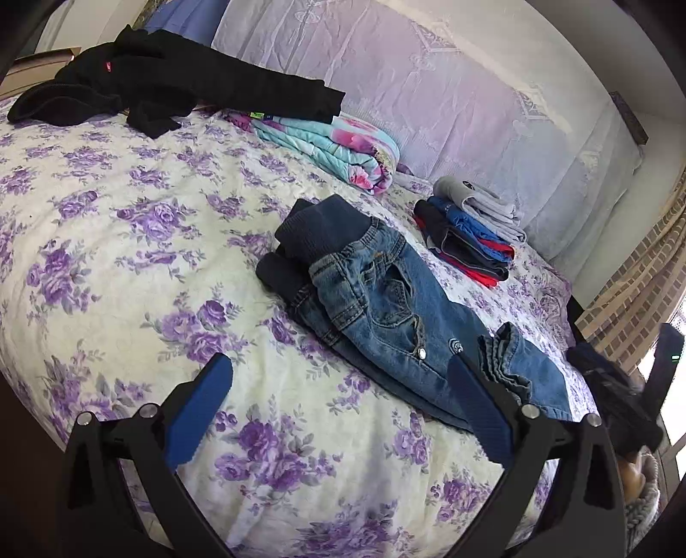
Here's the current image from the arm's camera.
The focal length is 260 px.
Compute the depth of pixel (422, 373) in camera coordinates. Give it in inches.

About 6.8 in from the camera.

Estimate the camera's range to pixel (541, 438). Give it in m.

Pixel (541, 438) sits about 0.048 m away.

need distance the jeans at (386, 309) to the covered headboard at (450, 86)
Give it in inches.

Around 37.8 in, point to point.

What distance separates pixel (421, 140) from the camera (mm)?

About 830 mm from the camera.

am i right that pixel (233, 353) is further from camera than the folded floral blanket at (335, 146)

nope

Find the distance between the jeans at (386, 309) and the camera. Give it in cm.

The camera is 19.3 cm from the jeans at (386, 309).

